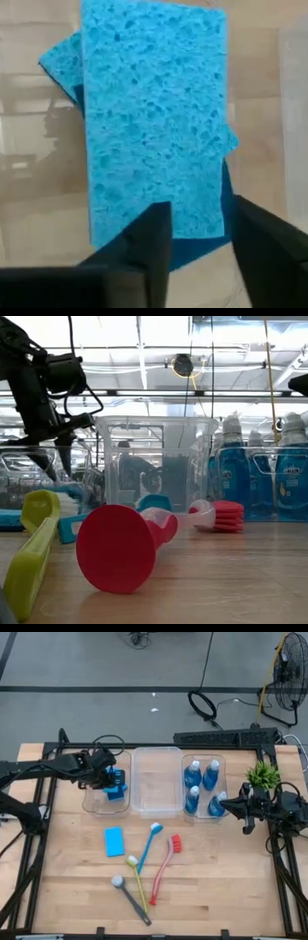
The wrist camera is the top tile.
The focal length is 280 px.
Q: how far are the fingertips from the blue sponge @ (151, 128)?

approx. 0.036 meters

